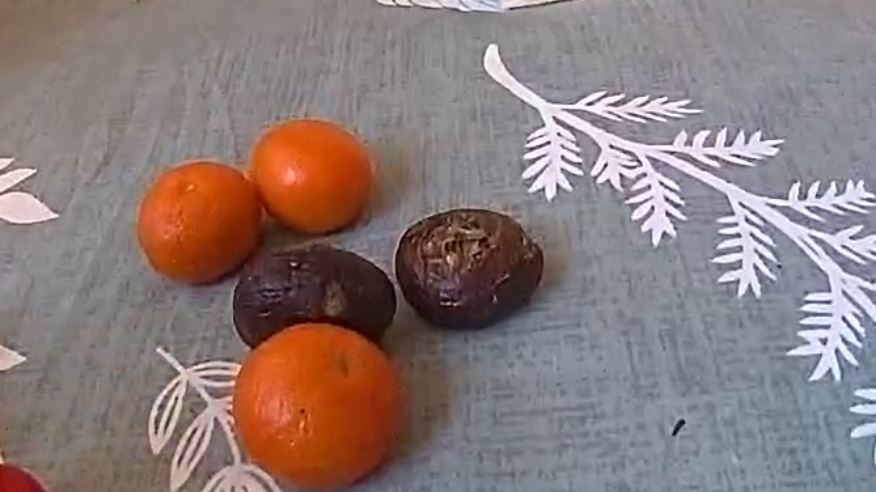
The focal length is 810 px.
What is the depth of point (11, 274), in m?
0.278
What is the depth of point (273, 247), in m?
0.260
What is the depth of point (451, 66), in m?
0.324
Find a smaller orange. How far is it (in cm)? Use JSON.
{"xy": [309, 166], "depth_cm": 24.8}
